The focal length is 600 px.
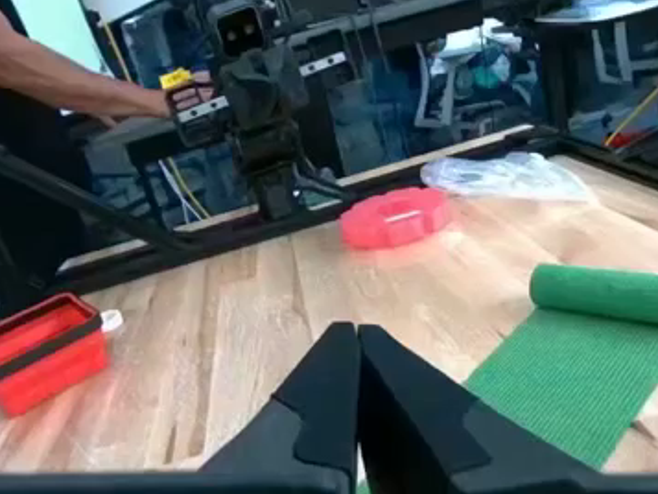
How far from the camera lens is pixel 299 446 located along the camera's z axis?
62mm

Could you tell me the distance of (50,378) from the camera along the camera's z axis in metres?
0.513

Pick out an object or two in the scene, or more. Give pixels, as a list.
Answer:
- pink-red ring [397, 218]

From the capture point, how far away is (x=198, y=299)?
64.2 cm

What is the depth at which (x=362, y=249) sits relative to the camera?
0.649 meters

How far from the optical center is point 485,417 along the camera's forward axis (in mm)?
70

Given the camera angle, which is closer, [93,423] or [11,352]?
[93,423]

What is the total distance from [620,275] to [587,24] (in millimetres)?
2028

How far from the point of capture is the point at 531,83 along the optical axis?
10.611 ft

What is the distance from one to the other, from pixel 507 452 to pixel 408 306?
45.0cm

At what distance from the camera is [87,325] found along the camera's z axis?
0.527 metres

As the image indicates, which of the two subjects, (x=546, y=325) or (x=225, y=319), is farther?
(x=225, y=319)

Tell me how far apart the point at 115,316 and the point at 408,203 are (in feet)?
1.150

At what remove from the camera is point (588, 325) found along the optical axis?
416 mm

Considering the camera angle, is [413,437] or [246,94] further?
[246,94]

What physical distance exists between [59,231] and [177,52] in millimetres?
2804

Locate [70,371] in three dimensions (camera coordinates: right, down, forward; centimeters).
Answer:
(-23.2, 11.2, 52.4)

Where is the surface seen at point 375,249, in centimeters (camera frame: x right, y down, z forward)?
(4.8, 0.3, 63.8)
